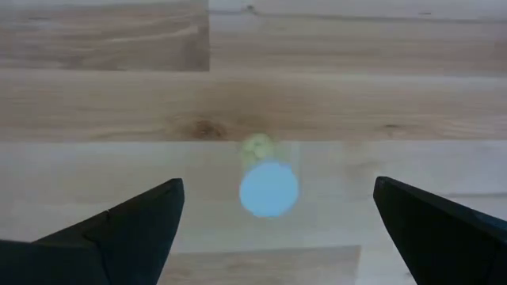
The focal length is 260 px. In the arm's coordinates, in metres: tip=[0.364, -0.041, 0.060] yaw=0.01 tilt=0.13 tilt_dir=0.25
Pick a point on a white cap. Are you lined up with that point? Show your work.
White cap: pixel (269, 188)
Where the gripper would land: (278, 186)
Gap right in the picture ≈ -0.004 m
Gap up in the picture ≈ -0.001 m
Picture right, in the arm's axes = (cos(yaw), sin(yaw)) = (cos(0.01), sin(0.01)) = (1.000, 0.010)
Picture up, in the arm's axes = (-sin(yaw), cos(yaw)) = (-0.010, 1.000)
Move = gap right × picture right + gap up × picture up = -0.004 × (1.000, 0.010) + (-0.001) × (-0.010, 1.000) = (-0.004, -0.001) m
New position = tip + move = (0.364, -0.041) + (-0.004, -0.001) = (0.360, -0.042) m
Distance to move = √((-0.004)² + (-0.001)²) = 0.004 m
Lined up (within 0.02 m)? 0.004 < 0.02, so yes
